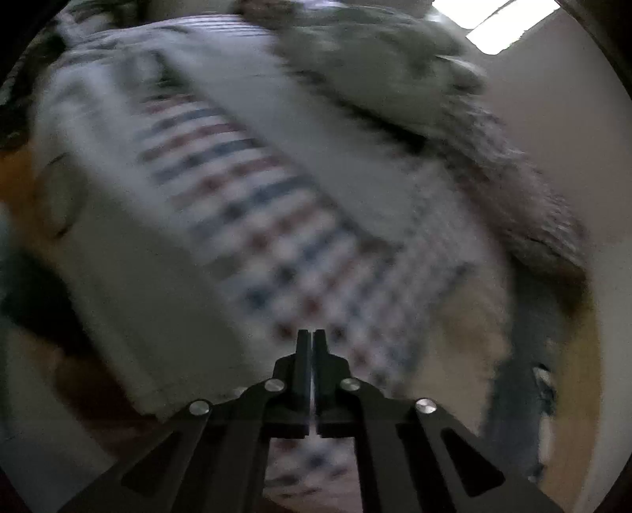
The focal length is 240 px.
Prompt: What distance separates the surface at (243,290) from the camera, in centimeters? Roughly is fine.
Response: 27 centimeters

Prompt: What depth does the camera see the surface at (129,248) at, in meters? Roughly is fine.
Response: 0.23 meters

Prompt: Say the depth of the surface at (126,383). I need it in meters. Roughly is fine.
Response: 0.19 meters

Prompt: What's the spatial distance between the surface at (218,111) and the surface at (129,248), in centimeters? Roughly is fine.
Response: 28 centimeters

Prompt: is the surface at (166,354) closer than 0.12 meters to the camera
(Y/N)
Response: N

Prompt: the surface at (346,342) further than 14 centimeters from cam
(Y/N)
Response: Y

